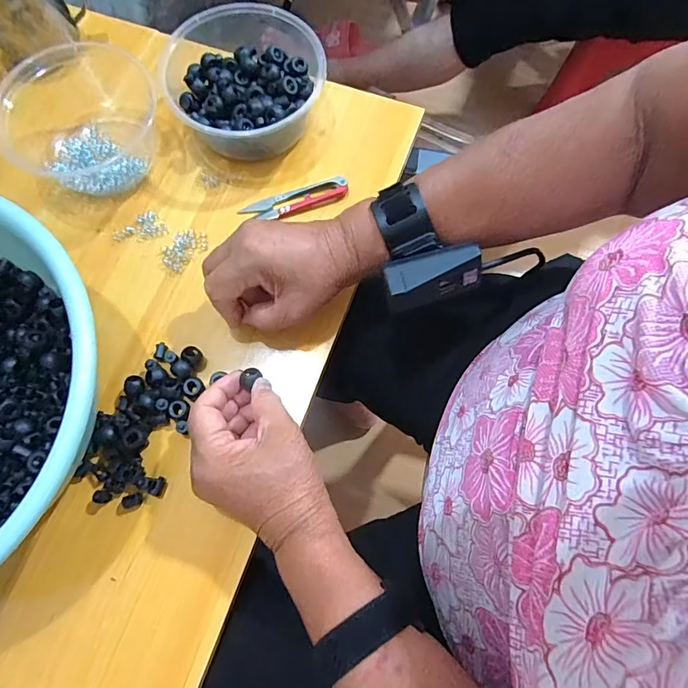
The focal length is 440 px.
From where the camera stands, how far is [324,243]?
33.1 centimetres

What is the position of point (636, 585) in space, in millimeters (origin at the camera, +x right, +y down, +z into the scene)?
(105, 87, 153)

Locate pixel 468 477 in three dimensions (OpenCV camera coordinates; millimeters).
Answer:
(79, 85, 276)

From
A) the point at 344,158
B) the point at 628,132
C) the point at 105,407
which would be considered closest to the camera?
the point at 628,132

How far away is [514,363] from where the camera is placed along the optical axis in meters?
0.29

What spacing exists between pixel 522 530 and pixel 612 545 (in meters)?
0.05

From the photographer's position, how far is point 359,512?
2.582 ft

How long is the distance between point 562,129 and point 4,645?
0.52 meters

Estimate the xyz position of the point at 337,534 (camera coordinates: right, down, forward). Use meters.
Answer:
(-0.004, 0.123, 0.276)

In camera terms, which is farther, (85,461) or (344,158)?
(344,158)

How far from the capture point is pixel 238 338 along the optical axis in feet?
1.24

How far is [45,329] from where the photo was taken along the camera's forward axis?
0.35m

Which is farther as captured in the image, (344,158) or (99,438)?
(344,158)

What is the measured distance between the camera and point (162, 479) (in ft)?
1.12

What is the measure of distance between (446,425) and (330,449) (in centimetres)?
48.2

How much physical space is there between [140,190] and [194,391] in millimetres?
208

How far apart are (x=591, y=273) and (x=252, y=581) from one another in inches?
12.23

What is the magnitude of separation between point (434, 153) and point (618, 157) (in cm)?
46.1

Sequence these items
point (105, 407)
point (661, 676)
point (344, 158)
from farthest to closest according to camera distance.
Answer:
point (344, 158)
point (105, 407)
point (661, 676)

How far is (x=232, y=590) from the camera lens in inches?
12.46

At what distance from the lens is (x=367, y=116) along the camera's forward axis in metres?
0.47

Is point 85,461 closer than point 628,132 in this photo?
No

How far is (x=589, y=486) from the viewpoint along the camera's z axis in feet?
0.59
